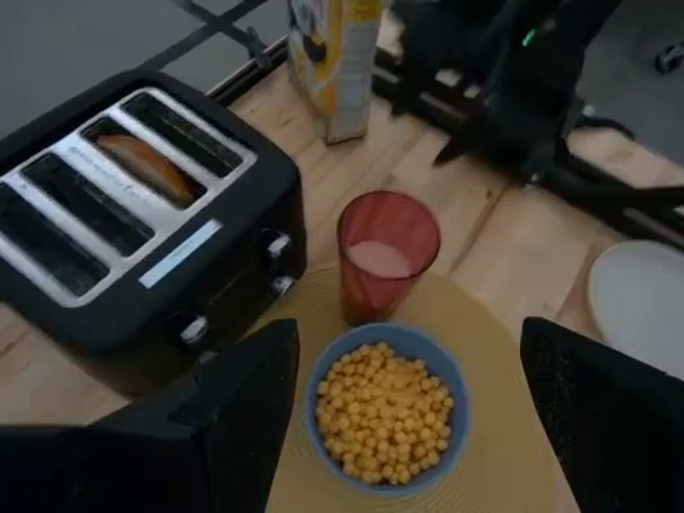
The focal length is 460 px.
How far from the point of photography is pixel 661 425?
2.33 inches

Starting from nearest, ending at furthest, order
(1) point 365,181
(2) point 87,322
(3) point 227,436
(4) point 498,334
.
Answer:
(3) point 227,436 < (2) point 87,322 < (4) point 498,334 < (1) point 365,181

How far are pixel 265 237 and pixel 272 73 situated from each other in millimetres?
397

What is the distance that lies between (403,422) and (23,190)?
375mm

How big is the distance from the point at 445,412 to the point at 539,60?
40.7 centimetres

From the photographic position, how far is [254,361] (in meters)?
0.081

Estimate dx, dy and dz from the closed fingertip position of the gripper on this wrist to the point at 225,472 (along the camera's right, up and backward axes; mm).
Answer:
(-35, -11, 41)

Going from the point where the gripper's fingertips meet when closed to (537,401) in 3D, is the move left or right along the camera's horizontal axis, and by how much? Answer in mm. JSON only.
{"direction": "right", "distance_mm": 24}

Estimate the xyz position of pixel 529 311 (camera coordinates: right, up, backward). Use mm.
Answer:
(228, -67, -544)

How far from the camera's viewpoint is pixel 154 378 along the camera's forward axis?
39.2cm

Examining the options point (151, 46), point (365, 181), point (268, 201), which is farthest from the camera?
point (151, 46)

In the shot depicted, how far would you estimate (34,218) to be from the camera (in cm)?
38.4

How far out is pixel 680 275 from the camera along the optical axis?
563mm

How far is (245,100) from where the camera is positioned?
674 millimetres

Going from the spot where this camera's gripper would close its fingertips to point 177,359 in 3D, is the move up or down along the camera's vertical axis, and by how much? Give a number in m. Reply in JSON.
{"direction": "down", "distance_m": 0.067}

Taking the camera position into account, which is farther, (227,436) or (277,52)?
(277,52)

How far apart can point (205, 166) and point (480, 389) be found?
0.359 m

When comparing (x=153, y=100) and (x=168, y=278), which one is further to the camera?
(x=153, y=100)

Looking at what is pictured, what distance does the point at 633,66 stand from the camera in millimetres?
2146

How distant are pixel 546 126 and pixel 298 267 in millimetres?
366

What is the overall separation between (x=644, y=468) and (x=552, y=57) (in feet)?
1.815

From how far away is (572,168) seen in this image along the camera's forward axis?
0.644 m

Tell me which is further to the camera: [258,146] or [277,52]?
[277,52]

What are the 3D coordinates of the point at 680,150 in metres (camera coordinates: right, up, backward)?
(1.473, 0.463, -1.894)

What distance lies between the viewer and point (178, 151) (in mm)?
426

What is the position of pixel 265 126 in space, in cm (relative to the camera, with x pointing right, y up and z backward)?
(-10.5, 18.2, -65.5)

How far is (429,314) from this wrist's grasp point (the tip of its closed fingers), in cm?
43.3
